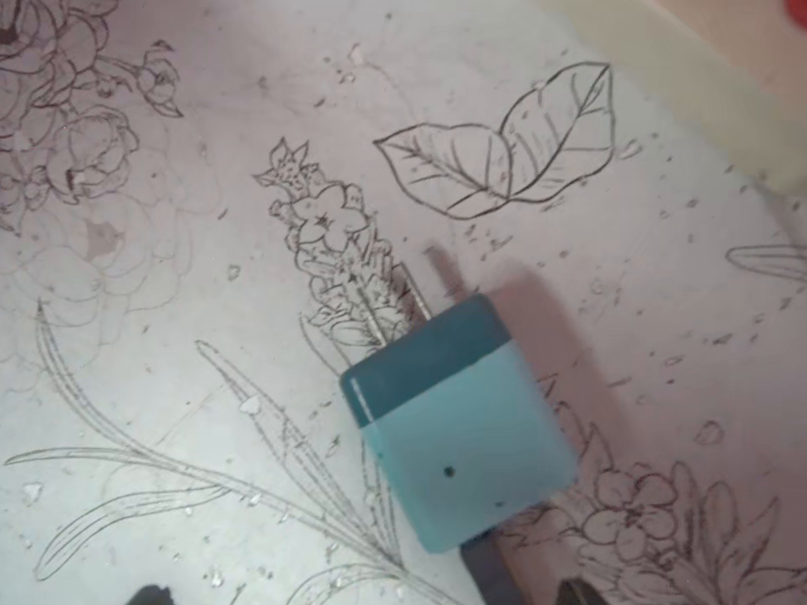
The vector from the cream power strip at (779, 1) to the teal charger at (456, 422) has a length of eleven centimetres.
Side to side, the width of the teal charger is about four centimetres.
